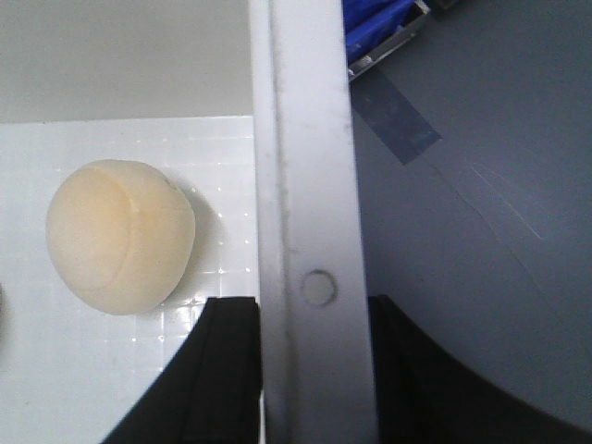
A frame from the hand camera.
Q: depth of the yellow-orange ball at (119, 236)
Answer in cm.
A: 23.5
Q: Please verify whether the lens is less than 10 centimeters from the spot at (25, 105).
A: No
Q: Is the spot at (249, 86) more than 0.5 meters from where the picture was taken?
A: No
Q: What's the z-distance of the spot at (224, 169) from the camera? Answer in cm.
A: 30.8
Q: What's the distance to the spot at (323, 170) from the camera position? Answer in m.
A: 0.085
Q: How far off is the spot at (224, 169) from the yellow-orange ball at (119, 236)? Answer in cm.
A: 9.3
